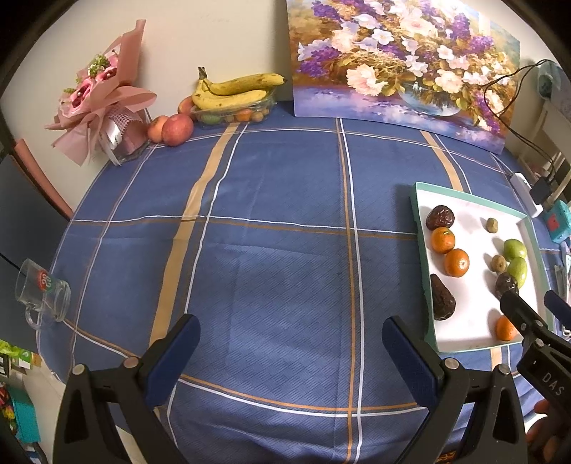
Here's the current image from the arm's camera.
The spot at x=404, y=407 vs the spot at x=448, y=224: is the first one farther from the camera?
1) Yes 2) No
2) No
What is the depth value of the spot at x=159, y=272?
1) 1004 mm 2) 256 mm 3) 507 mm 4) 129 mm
2) 256 mm
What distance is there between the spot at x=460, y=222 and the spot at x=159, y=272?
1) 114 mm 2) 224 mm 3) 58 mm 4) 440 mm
4) 440 mm
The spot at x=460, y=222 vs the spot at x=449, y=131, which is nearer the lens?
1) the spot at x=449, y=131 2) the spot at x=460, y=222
2) the spot at x=460, y=222
